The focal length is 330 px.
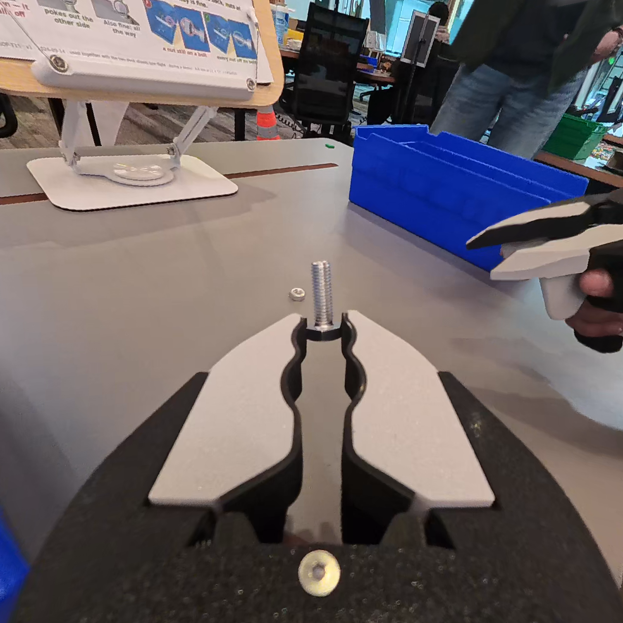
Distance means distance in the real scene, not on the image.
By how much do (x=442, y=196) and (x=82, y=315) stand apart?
0.412m

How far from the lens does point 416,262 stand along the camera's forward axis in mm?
421

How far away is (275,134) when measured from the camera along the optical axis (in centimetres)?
194.3

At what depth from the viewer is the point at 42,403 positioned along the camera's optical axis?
201 millimetres

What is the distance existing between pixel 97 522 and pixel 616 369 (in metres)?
0.422

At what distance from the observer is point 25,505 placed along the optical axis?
157 millimetres

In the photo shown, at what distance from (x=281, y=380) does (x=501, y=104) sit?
5.390ft

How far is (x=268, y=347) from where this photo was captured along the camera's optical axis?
0.344 feet

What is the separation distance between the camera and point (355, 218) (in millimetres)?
500

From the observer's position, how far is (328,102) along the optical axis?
109.99 inches

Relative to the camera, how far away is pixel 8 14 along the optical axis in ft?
0.952

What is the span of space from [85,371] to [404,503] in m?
0.233

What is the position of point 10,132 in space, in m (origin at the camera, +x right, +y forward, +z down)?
(-1.157, 1.414, -0.683)

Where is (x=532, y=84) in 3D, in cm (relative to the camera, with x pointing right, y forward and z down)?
(76.9, 119.2, -77.5)

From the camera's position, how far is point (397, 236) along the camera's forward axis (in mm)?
476

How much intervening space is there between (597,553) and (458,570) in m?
0.026

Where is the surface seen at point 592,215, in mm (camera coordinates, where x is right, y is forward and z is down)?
(218, 255, -73)

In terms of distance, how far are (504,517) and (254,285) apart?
29.4 centimetres
